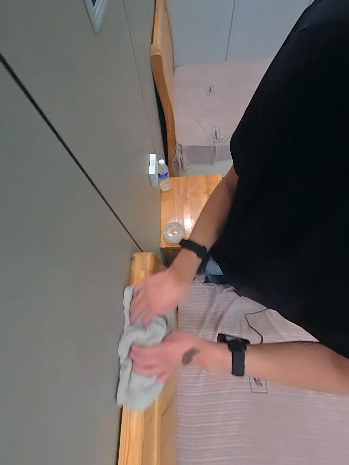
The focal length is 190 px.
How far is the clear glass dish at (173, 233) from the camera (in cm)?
107.7
